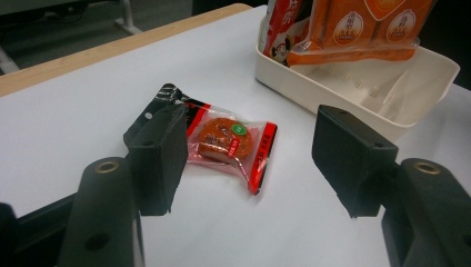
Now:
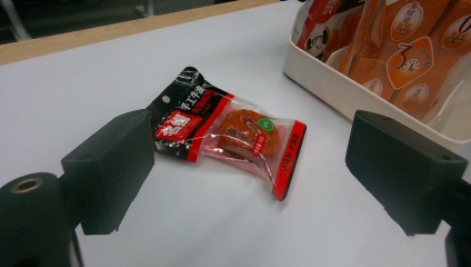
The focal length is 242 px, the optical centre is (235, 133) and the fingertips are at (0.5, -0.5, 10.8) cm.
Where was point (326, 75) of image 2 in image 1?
[291, 78]
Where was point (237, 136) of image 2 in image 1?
[213, 142]
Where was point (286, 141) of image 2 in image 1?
[258, 142]
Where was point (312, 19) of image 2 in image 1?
[273, 30]
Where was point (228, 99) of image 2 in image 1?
[205, 109]
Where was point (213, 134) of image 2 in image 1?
[192, 142]
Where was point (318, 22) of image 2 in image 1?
[279, 32]
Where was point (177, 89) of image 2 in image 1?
[158, 105]
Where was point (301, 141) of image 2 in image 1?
[272, 141]
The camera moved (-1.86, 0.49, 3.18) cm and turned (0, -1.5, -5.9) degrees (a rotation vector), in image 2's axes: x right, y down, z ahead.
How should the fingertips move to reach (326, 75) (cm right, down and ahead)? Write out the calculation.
Match in image 1: (291, 78)
Lens distortion: small
With the camera's turn undone = (291, 78) rotated by (0, 1.5, 5.9) degrees = (303, 84)
Parallax in x = 303 - 326 = -23 px
Pixels from centre = 303 - 235 = 68 px
Depth = (focal length * move right - pixels from centre * move ahead) / parallax = (242 * (-1.86) - 68 * 3.18) / (-23) = (-450.12 - 216.24) / (-23) = -666.36 / (-23) = 29.0 cm
Right of the camera = (x - centre x) * depth / focal length = (326 - 235) * 29.0 / 242 = 10.9 cm
Down from the camera = (y - centre y) * depth / focal length = (75 - 133) * 29.0 / 242 = -7.0 cm
Offset = (right, down, depth) - fingertips = (10.9, -7.0, 29.0) - (0.5, -0.5, 10.8) = (10.4, -6.5, 18.2) cm
Would the fingertips close on that exact spot? no
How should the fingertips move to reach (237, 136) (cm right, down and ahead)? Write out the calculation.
Match in image 1: (213, 142)
Lens distortion: small
With the camera's turn undone = (213, 142) rotated by (0, 1.5, 5.9) degrees = (219, 140)
Parallax in x = 219 - 237 = -18 px
Pixels from centre = 219 - 235 = -16 px
Depth = (focal length * move right - pixels from centre * move ahead) / parallax = (242 * (-1.86) - (-16) * 3.18) / (-18) = (-450.12 - (-50.88)) / (-18) = -399.24 / (-18) = 22.2 cm
Right of the camera = (x - centre x) * depth / focal length = (237 - 235) * 22.2 / 242 = 0.2 cm
Down from the camera = (y - centre y) * depth / focal length = (136 - 133) * 22.2 / 242 = 0.3 cm
Offset = (right, down, depth) - fingertips = (0.2, 0.3, 22.2) - (0.5, -0.5, 10.8) = (-0.3, 0.8, 11.4) cm
Would the fingertips close on that exact spot? no
